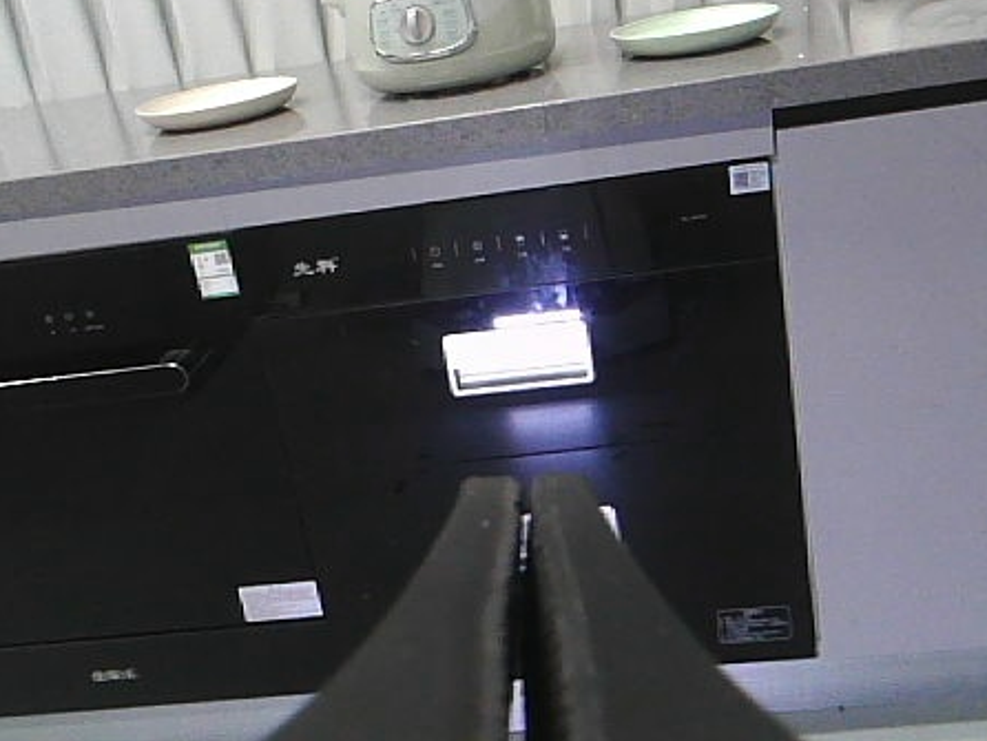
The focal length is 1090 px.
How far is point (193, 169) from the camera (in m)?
1.16
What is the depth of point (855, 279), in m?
1.15
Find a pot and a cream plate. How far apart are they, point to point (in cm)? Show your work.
Pot: pixel (445, 29), depth ≈ 118.9 cm
Cream plate: pixel (264, 91), depth ≈ 129.8 cm
Offset in the image plane ≈ 22.8 cm
Depth offset = 129.8 - 118.9 = 10.9 cm
Straight-line distance = √(offset in the image plane² + depth offset²) = √(22.8² + 10.9²) = 25.3 cm
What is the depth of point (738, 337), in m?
1.19
